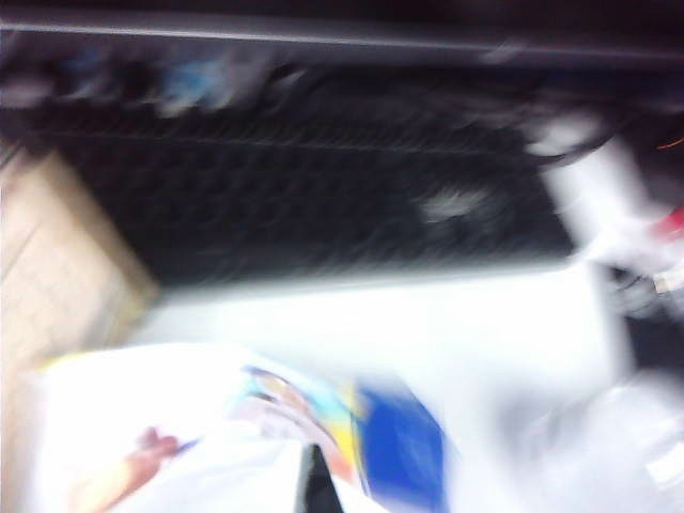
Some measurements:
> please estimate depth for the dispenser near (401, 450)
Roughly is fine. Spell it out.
Thirty centimetres
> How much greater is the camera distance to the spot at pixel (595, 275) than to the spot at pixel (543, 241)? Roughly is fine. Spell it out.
Seven centimetres
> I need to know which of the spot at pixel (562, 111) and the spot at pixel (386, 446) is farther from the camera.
The spot at pixel (562, 111)
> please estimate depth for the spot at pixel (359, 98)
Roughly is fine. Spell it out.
Forty centimetres
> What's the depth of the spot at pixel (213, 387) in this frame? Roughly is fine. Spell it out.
Twenty-seven centimetres
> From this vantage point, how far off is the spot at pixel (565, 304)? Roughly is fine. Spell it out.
Forty-three centimetres
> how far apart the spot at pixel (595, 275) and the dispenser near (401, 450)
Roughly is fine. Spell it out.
Twenty-eight centimetres
